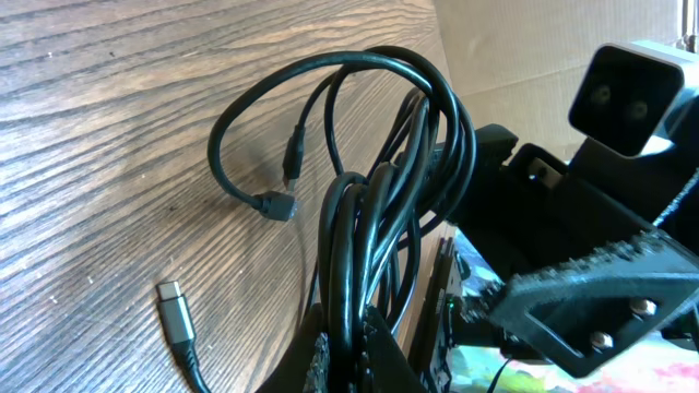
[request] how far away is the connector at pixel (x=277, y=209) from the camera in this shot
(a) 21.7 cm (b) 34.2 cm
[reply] a
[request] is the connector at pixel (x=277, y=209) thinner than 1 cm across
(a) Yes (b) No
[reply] b
